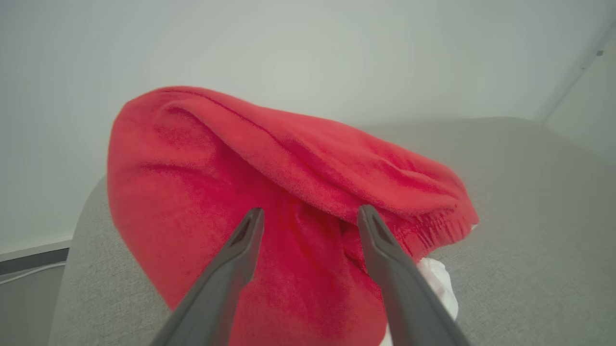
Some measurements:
the spot at (x=364, y=30) distance from lens = 46.1 cm.
direct distance the spot at (x=560, y=277)–the spot at (x=388, y=97) = 53.1 cm.
depth margin the spot at (x=388, y=97) over the spot at (x=255, y=48) = 19.3 cm.
range the spot at (x=94, y=135) to the spot at (x=364, y=30) = 54.1 cm.
the spot at (x=560, y=277) distance from viewpoint = 18.2 cm.
Euclidean the spot at (x=558, y=177)–the spot at (x=93, y=23) = 67.2 cm.
